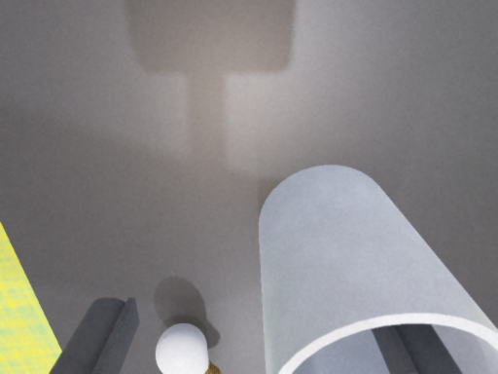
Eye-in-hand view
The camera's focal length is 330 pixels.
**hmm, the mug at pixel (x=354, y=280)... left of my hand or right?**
right

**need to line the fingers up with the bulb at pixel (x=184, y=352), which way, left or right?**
left

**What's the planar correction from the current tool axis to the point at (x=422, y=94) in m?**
right: 0.074 m, up: 0.063 m

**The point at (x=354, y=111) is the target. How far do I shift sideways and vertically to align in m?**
right: 0.045 m, up: 0.055 m

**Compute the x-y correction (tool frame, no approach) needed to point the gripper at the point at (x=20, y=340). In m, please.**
left: 0.149 m, down: 0.092 m

